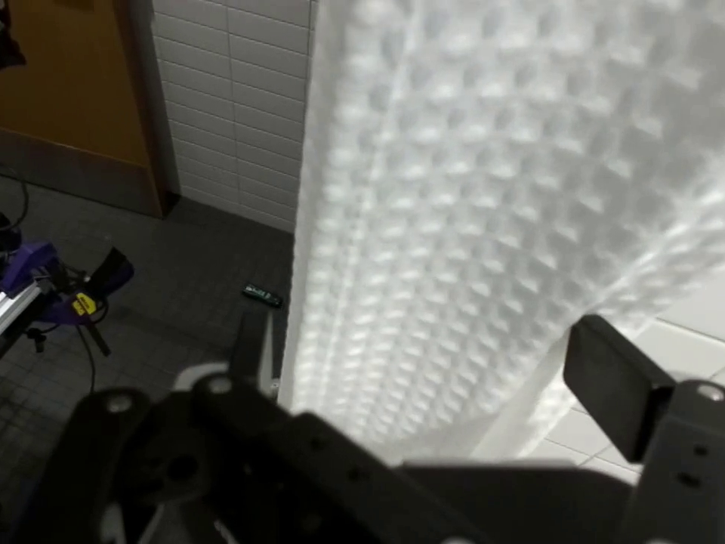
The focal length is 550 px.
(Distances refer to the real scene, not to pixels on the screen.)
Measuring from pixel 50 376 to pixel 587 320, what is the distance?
1.749 meters

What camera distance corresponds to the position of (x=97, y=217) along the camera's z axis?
1.948m

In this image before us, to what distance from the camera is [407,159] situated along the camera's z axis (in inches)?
5.42

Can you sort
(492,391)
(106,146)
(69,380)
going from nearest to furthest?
1. (492,391)
2. (69,380)
3. (106,146)

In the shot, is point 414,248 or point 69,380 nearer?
point 414,248

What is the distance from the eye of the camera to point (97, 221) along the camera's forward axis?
76.19 inches

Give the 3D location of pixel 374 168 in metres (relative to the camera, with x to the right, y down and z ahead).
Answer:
(0.003, -0.026, 0.138)

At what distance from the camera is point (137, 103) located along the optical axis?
1.570m

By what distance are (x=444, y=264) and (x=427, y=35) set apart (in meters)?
0.072

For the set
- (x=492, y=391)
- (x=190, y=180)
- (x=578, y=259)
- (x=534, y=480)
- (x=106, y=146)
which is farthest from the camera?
(x=190, y=180)

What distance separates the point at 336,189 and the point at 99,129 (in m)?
1.793

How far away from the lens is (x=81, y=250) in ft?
6.094

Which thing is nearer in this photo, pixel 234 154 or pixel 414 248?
pixel 414 248

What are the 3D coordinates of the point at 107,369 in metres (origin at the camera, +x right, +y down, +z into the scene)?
(-0.766, 0.294, 1.612)

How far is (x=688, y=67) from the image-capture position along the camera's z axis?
0.119 metres

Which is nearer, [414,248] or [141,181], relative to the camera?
[414,248]

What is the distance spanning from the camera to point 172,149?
185.7cm

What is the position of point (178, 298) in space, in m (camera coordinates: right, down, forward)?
(-0.608, 0.086, 1.790)

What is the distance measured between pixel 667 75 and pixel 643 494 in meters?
0.086

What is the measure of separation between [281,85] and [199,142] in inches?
16.51

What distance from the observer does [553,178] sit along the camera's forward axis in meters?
0.145

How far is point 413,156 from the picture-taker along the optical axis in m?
0.138
